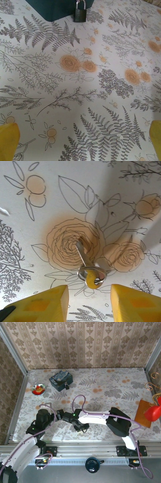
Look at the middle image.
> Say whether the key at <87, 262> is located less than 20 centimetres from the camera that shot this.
Yes
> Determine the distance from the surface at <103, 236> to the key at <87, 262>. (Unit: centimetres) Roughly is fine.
2 centimetres
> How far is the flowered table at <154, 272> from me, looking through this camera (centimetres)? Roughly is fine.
11 centimetres
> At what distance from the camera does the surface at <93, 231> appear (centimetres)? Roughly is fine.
9 centimetres
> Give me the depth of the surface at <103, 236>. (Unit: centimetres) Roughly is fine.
9 centimetres
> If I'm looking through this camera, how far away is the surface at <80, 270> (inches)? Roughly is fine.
4 inches
